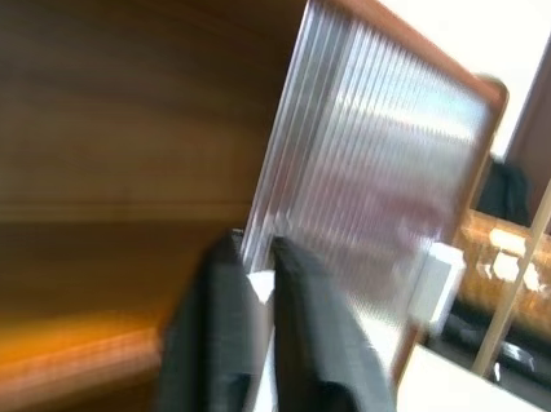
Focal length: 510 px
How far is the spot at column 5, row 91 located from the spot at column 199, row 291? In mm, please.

approx 58 millimeters

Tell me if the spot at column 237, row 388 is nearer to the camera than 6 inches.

yes

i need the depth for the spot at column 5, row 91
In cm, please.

Somewhere near 9.6 centimeters.

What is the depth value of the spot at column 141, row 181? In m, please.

It's roughly 0.125 meters from the lens.

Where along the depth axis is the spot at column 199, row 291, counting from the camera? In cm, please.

The depth is 8.0 centimeters.

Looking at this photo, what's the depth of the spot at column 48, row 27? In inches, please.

Its depth is about 3.9 inches.

